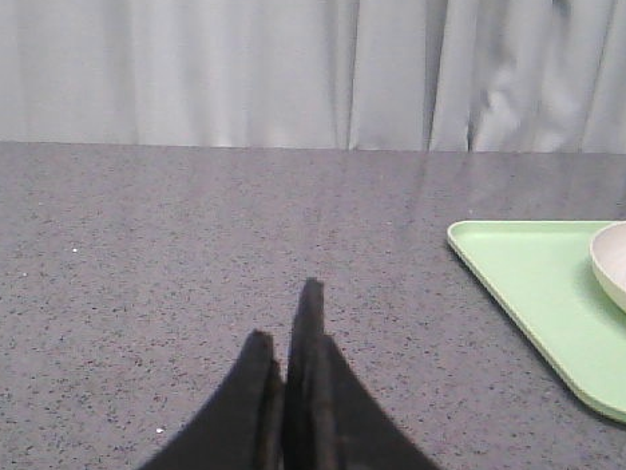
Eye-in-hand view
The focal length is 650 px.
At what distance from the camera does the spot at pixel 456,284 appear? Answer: About 52.2 centimeters from the camera.
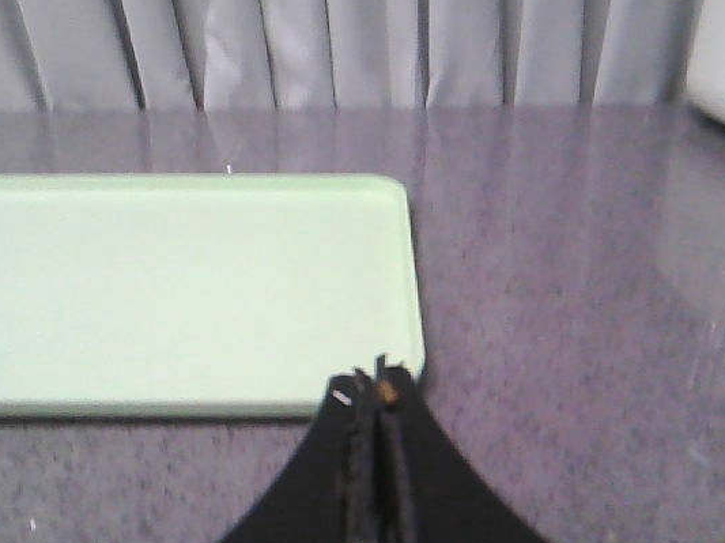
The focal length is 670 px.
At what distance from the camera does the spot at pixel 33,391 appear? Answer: About 30.5 centimeters from the camera.
